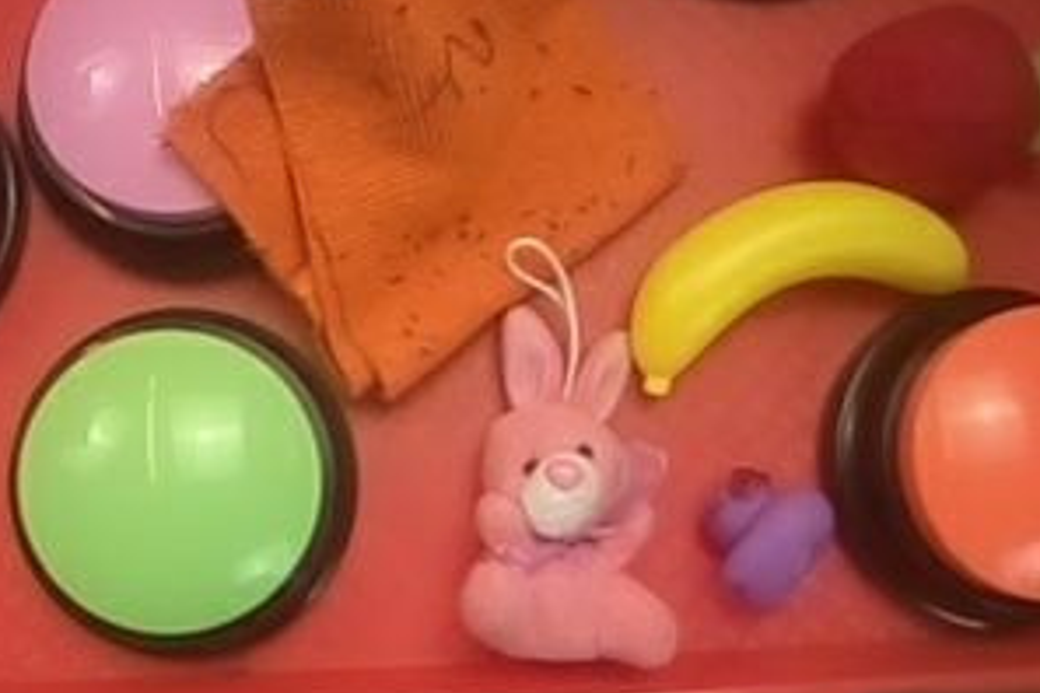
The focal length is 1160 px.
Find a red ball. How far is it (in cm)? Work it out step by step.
Pixel: (933, 99)
Opposite edges: (834, 66), (1036, 135)
Apparent size = sqrt((1036 - 834)^2 + (135 - 66)^2) = 213 px
Real size: about 5.2 cm
Depth = focal length * real size / apparent size = 1160 * 5.2 / 213 = 28.3 cm
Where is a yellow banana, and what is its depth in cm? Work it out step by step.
Pixel: (796, 264)
Opposite edges: (630, 323), (933, 213)
Apparent size = sqrt((933 - 630)^2 + (323 - 213)^2) = 322 px
Real size: about 8.1 cm
Depth = focal length * real size / apparent size = 1160 * 8.1 / 322 = 29.2 cm
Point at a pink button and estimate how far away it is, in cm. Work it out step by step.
Pixel: (145, 57)
Opposite edges: (25, 54), (197, 86)
Apparent size = sqrt((197 - 25)^2 + (86 - 54)^2) = 175 px
Real size: about 4.3 cm
Depth = focal length * real size / apparent size = 1160 * 4.3 / 175 = 28.5 cm
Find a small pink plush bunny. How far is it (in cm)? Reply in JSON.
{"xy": [565, 537], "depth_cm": 27.3}
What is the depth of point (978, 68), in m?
0.271
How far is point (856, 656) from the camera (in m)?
0.296
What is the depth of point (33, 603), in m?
0.297
